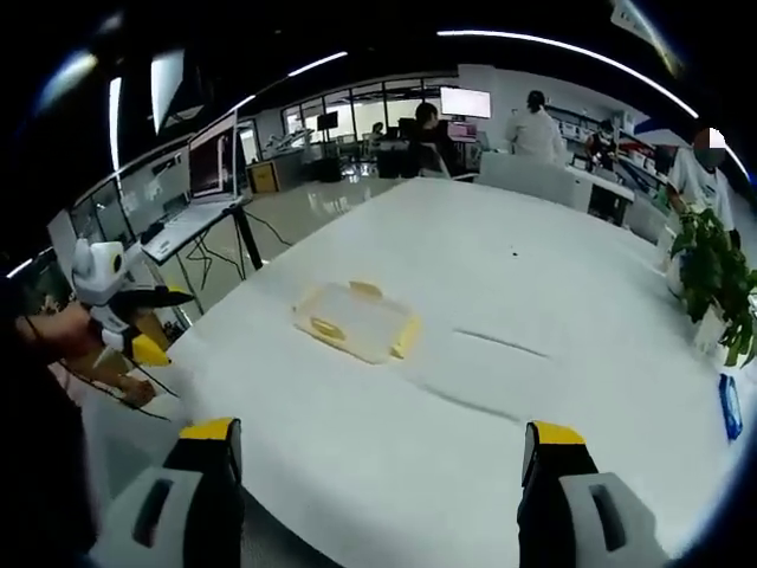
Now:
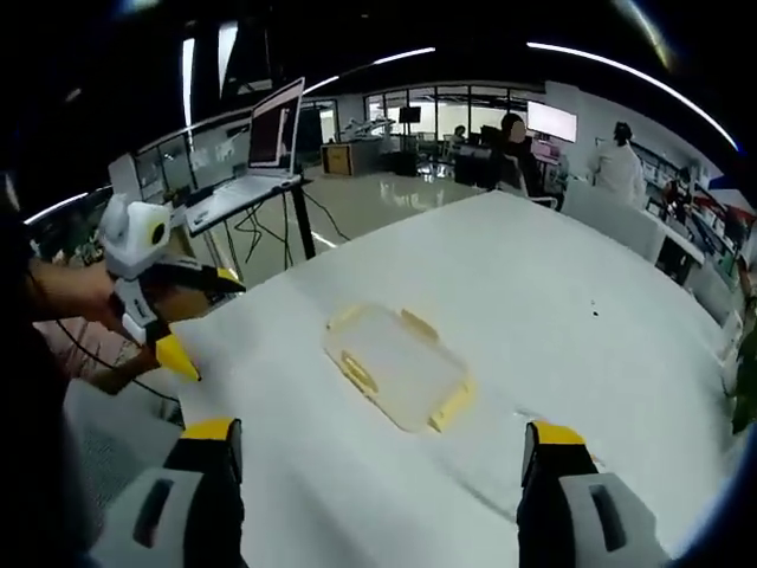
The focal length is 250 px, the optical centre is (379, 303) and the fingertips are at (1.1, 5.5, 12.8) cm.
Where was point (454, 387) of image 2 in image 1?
[405, 326]
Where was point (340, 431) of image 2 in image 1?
[321, 376]
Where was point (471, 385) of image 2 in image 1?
[418, 320]
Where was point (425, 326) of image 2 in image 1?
[370, 287]
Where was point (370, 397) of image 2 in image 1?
[339, 346]
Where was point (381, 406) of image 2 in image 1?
[349, 350]
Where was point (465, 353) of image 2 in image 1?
[407, 301]
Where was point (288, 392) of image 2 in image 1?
[272, 361]
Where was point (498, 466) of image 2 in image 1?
[455, 372]
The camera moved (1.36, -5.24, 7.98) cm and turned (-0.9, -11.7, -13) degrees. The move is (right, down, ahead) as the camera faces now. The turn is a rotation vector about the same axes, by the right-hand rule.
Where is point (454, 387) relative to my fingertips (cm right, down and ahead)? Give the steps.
Match in image 1: (405, 326)
Lens distortion: too large to triangulate
Depth by eye ≈ 25.6 cm
Right of the camera ≈ 8.3 cm
Down from the camera ≈ 9.4 cm
Offset = (right, down, depth) - fingertips = (8.3, 9.4, 25.6) - (1.1, 5.5, 12.8) = (7.2, 3.9, 12.8) cm
Would closing now pinch that exact spot? no
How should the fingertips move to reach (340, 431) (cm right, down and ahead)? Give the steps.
Match in image 1: (321, 376)
Lens distortion: too large to triangulate
Depth by eye ≈ 22.7 cm
Right of the camera ≈ -4.0 cm
Down from the camera ≈ 13.0 cm
Offset = (right, down, depth) - fingertips = (-4.0, 13.0, 22.7) - (1.1, 5.5, 12.8) = (-5.1, 7.5, 9.9) cm
Would closing now pinch that exact spot? no
